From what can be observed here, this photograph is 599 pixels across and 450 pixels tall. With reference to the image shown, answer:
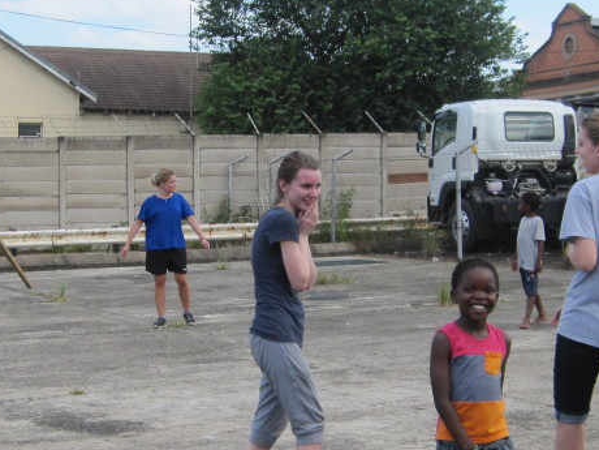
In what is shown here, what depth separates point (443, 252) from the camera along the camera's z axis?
2345 cm

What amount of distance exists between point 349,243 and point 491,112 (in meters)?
4.89

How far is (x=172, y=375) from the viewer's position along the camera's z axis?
9.87m

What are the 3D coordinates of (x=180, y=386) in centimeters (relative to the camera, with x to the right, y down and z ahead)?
(-90, 122, 930)

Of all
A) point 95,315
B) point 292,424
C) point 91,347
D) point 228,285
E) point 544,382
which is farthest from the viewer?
point 228,285

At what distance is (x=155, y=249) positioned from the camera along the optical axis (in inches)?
513

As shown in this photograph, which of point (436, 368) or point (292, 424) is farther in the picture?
point (292, 424)

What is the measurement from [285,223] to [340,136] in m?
22.4

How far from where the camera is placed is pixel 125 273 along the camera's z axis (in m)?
21.2

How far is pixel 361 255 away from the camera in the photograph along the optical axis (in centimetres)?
2472

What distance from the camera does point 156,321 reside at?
1307 centimetres

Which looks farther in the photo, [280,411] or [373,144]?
[373,144]

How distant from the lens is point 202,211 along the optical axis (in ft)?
85.3

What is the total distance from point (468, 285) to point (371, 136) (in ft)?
77.7

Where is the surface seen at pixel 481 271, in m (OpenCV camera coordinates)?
(0.64, 0.17, 4.40)

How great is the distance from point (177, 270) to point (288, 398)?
813 cm

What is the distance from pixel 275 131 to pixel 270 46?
2651mm

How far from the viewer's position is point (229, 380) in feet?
31.3

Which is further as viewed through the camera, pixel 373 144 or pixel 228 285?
pixel 373 144

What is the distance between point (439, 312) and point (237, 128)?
23230 mm

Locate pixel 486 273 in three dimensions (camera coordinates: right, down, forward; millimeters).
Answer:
(653, 170, 4386)

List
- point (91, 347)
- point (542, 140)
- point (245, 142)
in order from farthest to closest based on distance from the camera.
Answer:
point (245, 142), point (542, 140), point (91, 347)

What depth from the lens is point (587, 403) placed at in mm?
5292
